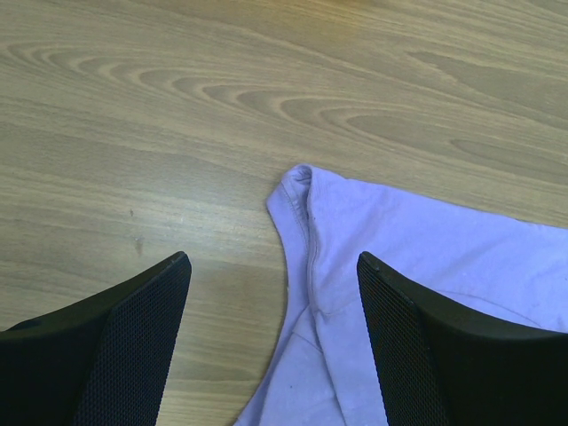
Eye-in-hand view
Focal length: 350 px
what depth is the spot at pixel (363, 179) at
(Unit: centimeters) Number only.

28.7

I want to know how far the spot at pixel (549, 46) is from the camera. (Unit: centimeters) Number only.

33.3

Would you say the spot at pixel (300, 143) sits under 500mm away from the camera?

Yes

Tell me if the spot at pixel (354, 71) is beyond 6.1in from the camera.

Yes

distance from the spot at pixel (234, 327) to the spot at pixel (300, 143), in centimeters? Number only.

15.2

